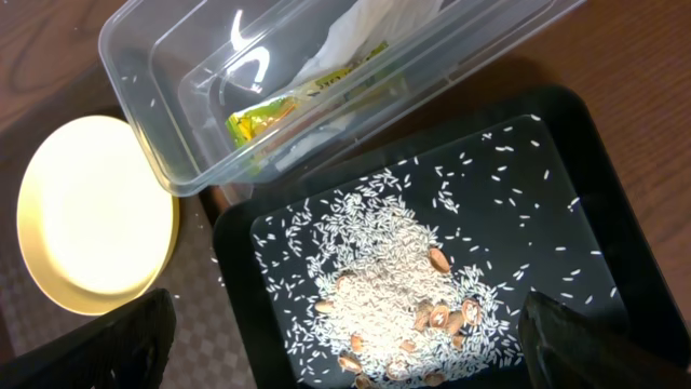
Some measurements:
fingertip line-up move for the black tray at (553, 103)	right by 14 cm / up by 3 cm
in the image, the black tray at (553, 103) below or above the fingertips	above
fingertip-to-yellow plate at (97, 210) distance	35 cm
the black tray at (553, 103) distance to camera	22 cm
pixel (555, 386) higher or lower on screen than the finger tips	lower
